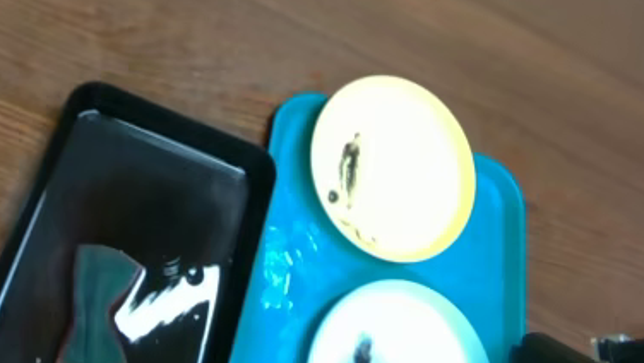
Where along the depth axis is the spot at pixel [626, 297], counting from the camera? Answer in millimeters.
About 708 mm

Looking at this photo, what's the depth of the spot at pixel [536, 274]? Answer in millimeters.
About 652 mm

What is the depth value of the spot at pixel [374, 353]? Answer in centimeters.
About 52.1 cm

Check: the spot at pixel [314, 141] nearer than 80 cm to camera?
Yes

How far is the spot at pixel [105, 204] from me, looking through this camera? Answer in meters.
About 0.443 m

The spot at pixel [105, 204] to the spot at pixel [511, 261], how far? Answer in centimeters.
About 42.9 cm

